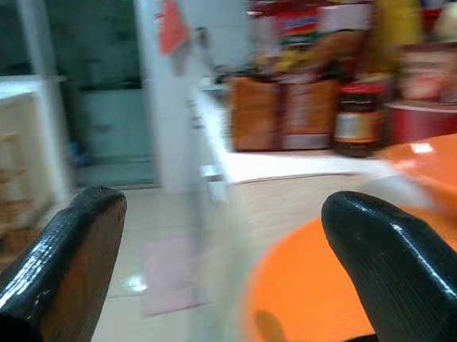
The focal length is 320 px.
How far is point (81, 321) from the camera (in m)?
0.068
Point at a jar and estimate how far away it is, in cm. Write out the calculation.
Position in the image: (359, 119)
Opposite edges: (355, 157), (362, 83)
Apparent span = √((362 − 355)² + (157 − 83)²) = 74 px
True span ≈ 11.2 cm
Distance from the camera = focal length × true span / apparent span = 320 × 11.2 / 74 = 48.4 cm
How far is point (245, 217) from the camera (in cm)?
34.1
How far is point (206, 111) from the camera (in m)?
0.928
